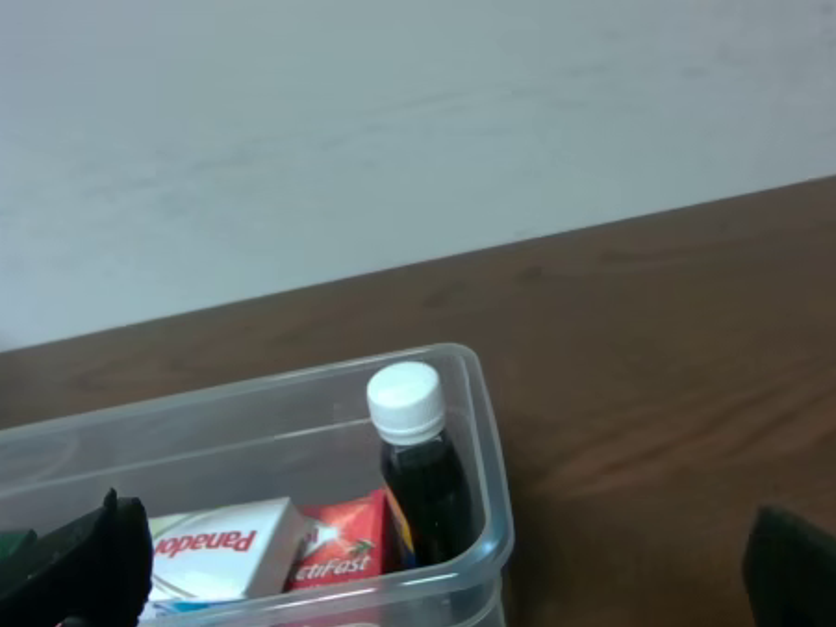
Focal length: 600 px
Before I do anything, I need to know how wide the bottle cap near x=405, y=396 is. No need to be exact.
3 cm
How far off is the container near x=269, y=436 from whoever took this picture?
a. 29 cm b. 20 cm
a.
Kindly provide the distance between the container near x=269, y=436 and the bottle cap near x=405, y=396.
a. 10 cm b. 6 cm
a.
